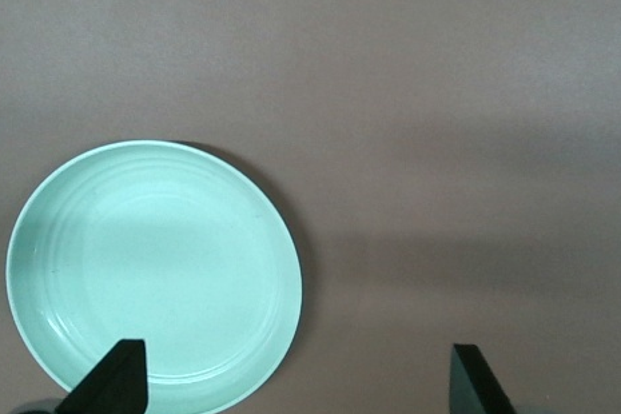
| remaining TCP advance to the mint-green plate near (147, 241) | 7.9 inches |
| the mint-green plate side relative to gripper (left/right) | left |
